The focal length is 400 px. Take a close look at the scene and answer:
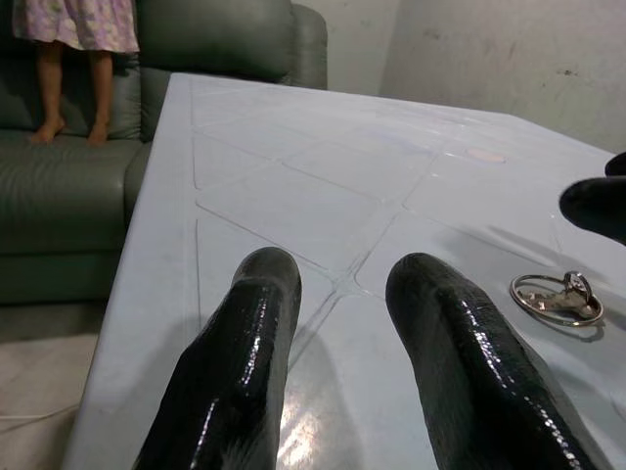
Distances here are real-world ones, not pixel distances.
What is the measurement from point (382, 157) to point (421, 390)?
367 mm

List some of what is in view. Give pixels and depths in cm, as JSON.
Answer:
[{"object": "keys", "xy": [558, 297], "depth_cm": 21.2}]

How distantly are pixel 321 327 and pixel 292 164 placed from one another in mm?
217

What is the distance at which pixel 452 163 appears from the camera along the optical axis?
1.501ft

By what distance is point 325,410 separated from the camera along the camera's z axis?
129mm

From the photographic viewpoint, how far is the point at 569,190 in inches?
7.06

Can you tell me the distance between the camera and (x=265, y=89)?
27.29 inches

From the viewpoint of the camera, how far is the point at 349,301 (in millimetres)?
185

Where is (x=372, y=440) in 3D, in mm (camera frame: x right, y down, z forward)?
(16, 63, 122)

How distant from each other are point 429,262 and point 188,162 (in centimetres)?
27.0

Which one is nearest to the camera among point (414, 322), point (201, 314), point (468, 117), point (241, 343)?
point (241, 343)

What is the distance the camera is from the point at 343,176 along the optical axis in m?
0.350

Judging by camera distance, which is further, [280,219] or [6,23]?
[6,23]

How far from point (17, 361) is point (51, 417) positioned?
0.200 meters

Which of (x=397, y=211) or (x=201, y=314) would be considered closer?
(x=201, y=314)

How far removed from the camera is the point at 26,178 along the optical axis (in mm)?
902

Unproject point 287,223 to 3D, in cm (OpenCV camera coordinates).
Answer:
(-1.9, -0.7, 24.9)

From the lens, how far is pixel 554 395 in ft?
0.193
